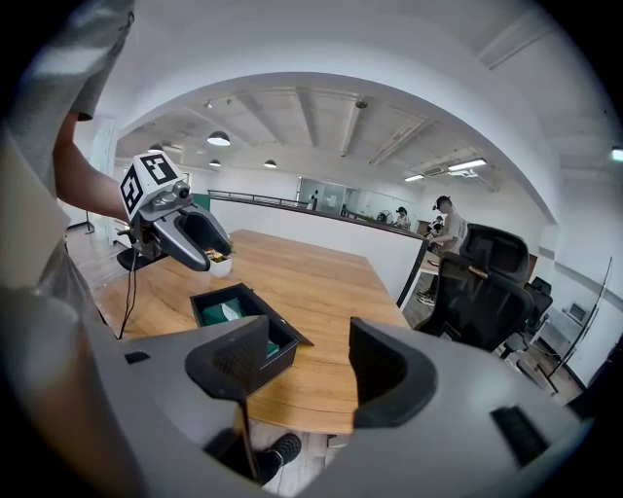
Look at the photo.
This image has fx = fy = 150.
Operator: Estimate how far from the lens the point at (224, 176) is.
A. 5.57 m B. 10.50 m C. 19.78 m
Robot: A. 5.57 m
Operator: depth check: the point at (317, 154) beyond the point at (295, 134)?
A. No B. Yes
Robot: B. Yes
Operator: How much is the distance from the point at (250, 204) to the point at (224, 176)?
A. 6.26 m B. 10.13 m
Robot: A. 6.26 m
